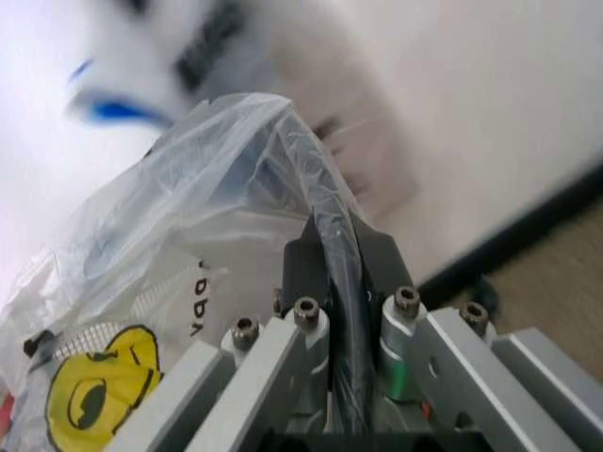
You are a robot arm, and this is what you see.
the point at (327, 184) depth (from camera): 5 in
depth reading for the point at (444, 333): 3 in
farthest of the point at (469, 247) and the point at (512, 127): the point at (469, 247)
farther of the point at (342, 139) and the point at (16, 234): the point at (16, 234)
